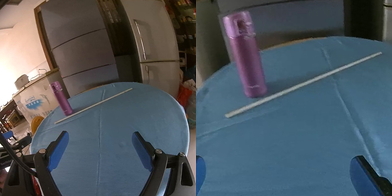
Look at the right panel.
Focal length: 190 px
Q1. Can you tell whether the flask located at x=246, y=56 is broader than 10 centimetres? Answer yes or no.
A1. No.

Q2. Could you work out the distance between the flask located at x=246, y=56 and the rod located at x=301, y=85? Tell me briefly.
A2. Best guess: 16.9 centimetres.

